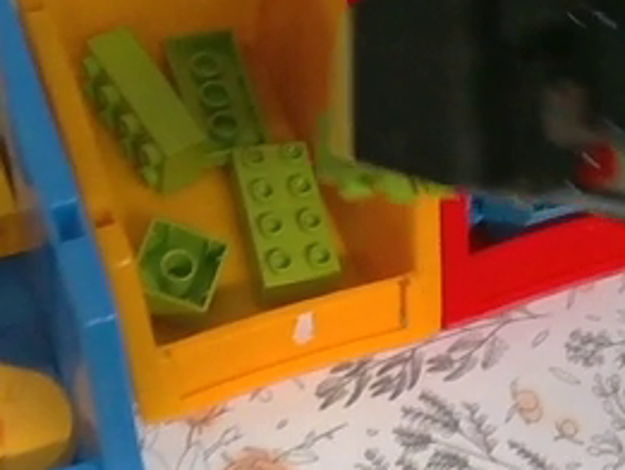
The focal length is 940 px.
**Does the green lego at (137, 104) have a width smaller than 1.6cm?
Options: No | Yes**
No

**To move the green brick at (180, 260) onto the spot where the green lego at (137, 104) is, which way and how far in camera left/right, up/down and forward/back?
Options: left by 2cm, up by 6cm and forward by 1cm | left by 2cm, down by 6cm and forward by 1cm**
left by 2cm, up by 6cm and forward by 1cm

